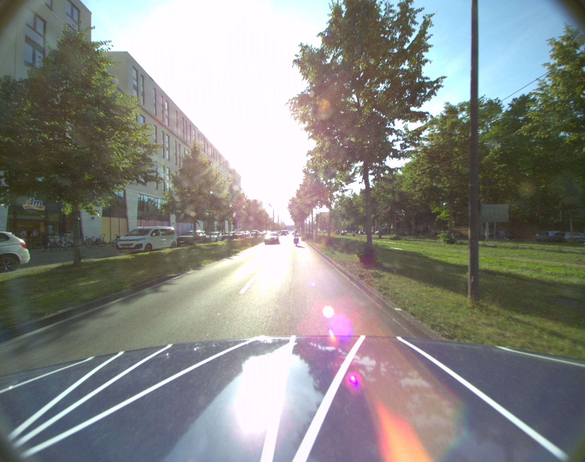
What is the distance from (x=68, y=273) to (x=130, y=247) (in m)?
6.76

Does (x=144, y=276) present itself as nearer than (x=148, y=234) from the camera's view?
Yes

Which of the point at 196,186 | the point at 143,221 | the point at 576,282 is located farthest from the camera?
the point at 143,221

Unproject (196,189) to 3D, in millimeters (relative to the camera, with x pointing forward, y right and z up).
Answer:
(16969, -8061, 3615)

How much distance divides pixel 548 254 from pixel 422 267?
893 cm

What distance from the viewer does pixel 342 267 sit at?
8375 mm

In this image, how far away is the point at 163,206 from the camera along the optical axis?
16616 millimetres

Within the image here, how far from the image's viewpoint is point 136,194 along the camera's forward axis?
2862 cm

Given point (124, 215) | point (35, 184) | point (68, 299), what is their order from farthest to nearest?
1. point (124, 215)
2. point (35, 184)
3. point (68, 299)

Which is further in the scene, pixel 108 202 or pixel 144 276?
pixel 108 202

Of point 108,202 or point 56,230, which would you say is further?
point 56,230

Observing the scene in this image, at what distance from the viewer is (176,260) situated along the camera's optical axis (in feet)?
39.8

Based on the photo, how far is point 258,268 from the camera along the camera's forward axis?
948 centimetres

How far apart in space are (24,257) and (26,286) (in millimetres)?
3525

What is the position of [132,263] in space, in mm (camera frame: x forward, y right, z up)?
(10633, -8332, -1540)

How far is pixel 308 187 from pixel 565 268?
1375cm

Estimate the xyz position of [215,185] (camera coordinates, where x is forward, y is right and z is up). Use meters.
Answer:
(17.69, -6.74, 4.09)

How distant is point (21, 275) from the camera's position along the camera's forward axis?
743cm

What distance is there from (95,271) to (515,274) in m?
15.6

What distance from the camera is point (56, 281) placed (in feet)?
22.0

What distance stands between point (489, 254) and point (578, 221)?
32364mm

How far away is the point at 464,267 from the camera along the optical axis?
8.31m

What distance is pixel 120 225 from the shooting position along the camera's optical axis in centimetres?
2611
